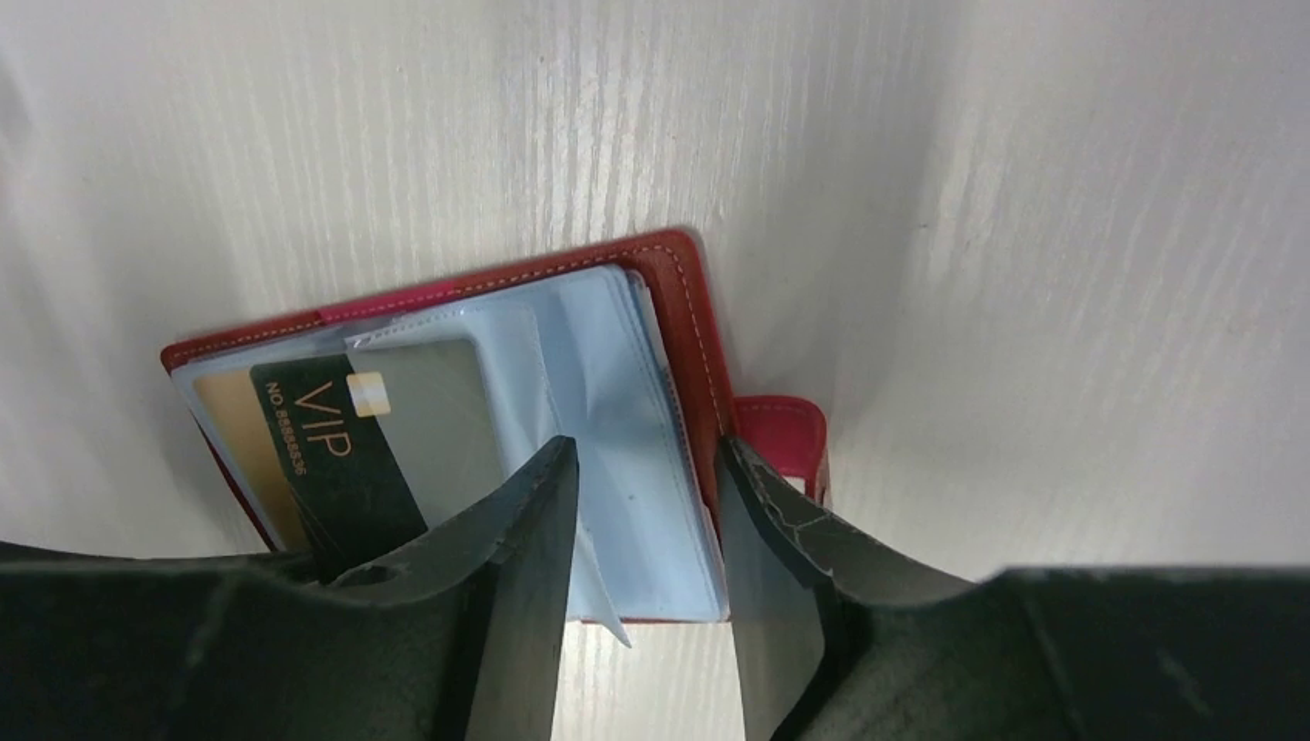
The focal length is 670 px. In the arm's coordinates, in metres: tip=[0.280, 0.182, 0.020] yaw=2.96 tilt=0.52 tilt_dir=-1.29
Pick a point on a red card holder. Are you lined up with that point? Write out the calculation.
Red card holder: at (779, 423)
Going straight down, the gripper lands at: (650, 436)
Gap right in the image ≈ 0.029 m
Gap up in the image ≈ 0.003 m
Image right, in the arm's axes = (cos(yaw), sin(yaw)) = (cos(2.96), sin(2.96)) = (-0.984, 0.181)
Image up, in the arm's axes = (-sin(yaw), cos(yaw)) = (-0.181, -0.984)
Move = gap right * image right + gap up * image up = 0.029 * (-0.984, 0.181) + 0.003 * (-0.181, -0.984) = (-0.029, 0.002) m
New position = tip + move = (0.280, 0.182) + (-0.029, 0.002) = (0.251, 0.184) m
Distance to move = sqrt((-0.029)^2 + 0.002^2) = 0.029 m
Lined up (within 0.02 m)? 0.029 >= 0.02, so no
